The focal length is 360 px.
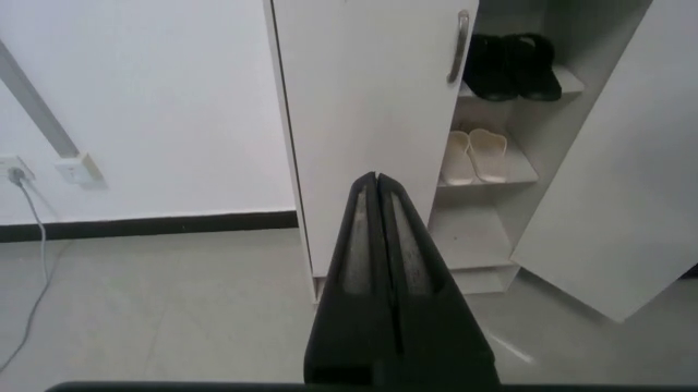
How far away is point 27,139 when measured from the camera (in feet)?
2.727

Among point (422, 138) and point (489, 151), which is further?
point (489, 151)

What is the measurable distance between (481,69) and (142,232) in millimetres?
1003

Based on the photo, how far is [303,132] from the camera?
20.96 inches

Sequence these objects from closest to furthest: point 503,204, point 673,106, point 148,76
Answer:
point 673,106 < point 148,76 < point 503,204

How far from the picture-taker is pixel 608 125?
0.565 m

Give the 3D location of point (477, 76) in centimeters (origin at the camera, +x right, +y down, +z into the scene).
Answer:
(21.4, -20.7, 60.3)

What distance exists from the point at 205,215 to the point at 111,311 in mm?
338

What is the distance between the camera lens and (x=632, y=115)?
1.770 ft

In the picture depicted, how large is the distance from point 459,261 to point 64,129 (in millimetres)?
969

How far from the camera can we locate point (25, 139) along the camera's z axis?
2.727 ft

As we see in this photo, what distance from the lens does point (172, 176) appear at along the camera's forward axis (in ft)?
3.069

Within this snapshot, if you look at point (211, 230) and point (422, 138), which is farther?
point (211, 230)

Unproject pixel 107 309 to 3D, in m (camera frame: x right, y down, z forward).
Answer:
(-0.630, 0.286, 0.934)

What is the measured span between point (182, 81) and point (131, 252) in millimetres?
565

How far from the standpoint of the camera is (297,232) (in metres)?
1.086

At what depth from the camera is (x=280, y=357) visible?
2.810ft

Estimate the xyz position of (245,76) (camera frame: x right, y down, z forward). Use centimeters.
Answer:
(-21.7, -26.1, 75.8)

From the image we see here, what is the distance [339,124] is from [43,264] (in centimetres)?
103.1

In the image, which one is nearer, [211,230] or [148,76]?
[148,76]

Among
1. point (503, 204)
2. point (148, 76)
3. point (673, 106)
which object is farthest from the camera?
point (503, 204)

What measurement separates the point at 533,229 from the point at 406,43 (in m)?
0.513

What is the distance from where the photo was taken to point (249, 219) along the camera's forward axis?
106.0cm
